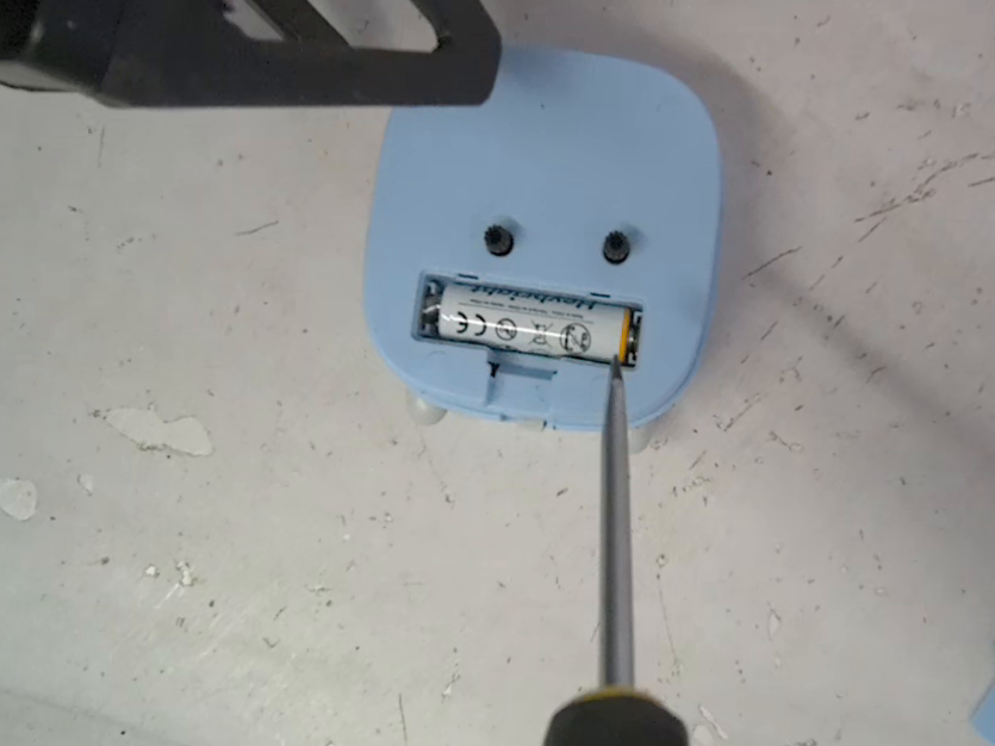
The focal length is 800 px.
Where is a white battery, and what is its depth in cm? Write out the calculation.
Position in the image: (507, 318)
Opposite edges: (421, 305), (638, 338)
Apparent size = sqrt((638 - 421)**2 + (338 - 305)**2) = 219 px
True size ~ 5.5 cm
Depth = focal length * true size / apparent size = 800 * 5.5 / 219 = 20.1 cm
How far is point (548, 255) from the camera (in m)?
0.203
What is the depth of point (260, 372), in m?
0.243
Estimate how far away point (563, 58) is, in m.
0.207
